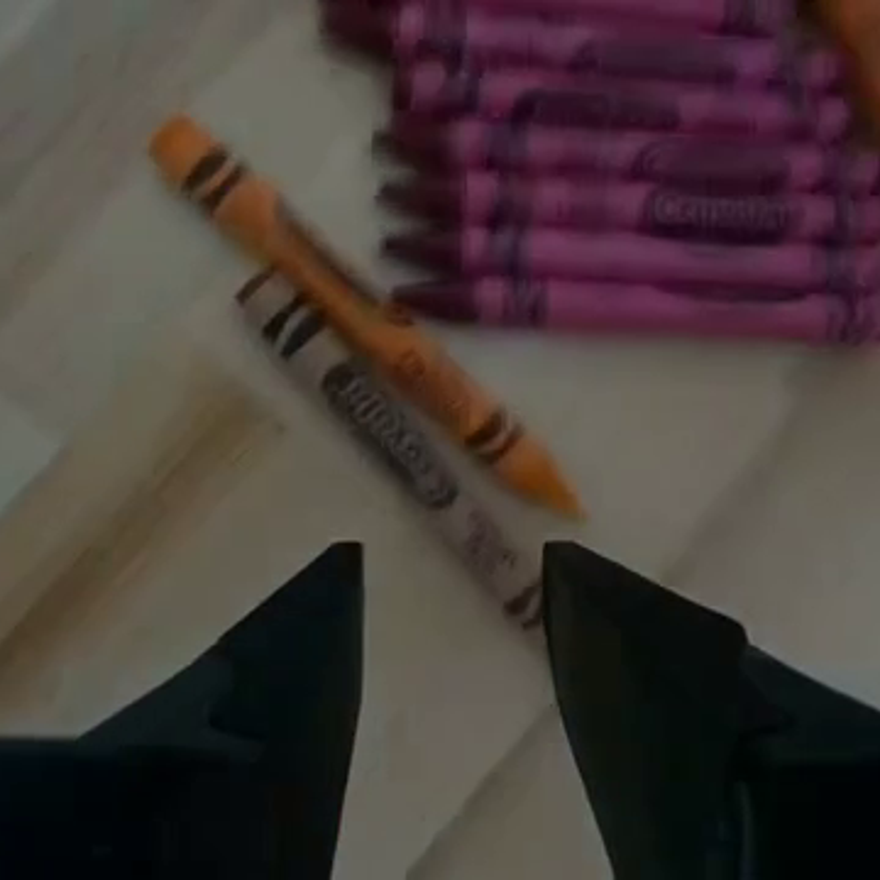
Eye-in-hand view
Before grasping the brown paper-wrapped crayon at x=387, y=451, what lateral and vertical alignment move is needed? Reply in plain English. -> In the plane at right angles to the fingers, the tool must move to align with the brown paper-wrapped crayon at x=387, y=451 by 1.1 centimetres to the left and 0.9 centimetres up.
Identify whether the orange crayon at x=365, y=319 is left or right of the gripper in the image. Reply in plain English. -> To reach the orange crayon at x=365, y=319, the hand has to go left.
Does the TCP fall short of the orange crayon at x=365, y=319 after 5 centimetres along its heading? (Y/N) -> N
